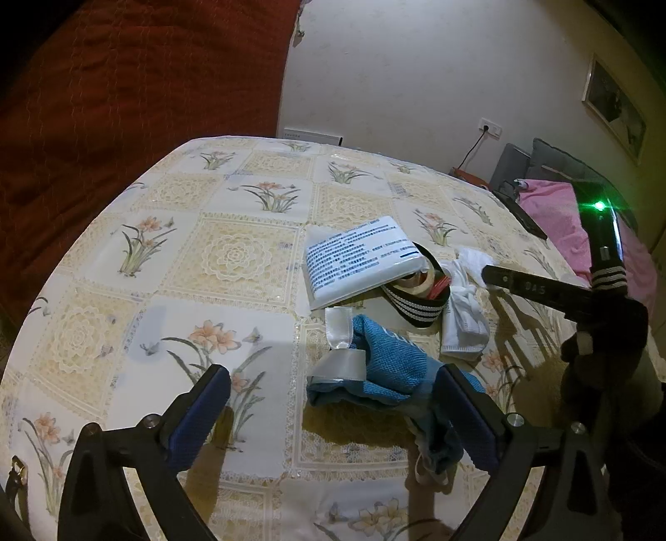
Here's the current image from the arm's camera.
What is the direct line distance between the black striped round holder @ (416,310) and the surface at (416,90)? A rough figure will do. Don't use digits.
one hundred seventy-two centimetres
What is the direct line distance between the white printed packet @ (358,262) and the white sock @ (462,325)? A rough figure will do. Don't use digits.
nine centimetres
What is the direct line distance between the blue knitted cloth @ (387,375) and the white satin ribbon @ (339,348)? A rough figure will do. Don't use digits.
three centimetres
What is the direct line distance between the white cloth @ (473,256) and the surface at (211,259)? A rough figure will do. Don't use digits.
twenty-seven centimetres
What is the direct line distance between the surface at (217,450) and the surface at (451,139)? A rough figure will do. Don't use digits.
one hundred ninety-one centimetres
